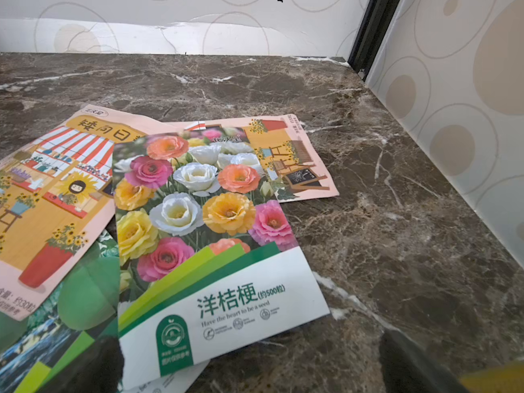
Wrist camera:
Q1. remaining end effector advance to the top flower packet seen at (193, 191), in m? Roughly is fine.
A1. Roughly 0.12 m.

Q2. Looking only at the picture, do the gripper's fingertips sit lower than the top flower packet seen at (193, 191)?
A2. Yes.

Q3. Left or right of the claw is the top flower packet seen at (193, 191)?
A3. Left.

